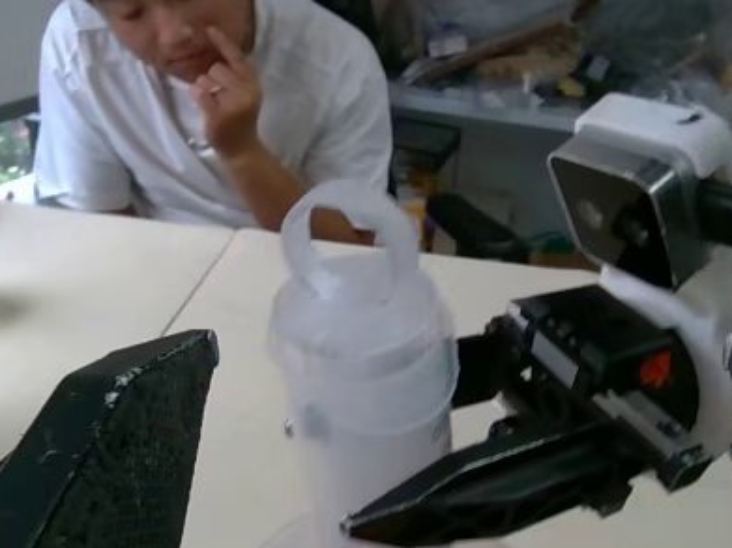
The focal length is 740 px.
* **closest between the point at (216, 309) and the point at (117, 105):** The point at (216, 309).
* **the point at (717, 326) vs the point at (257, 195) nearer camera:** The point at (717, 326).
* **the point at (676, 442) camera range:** 18.7cm.
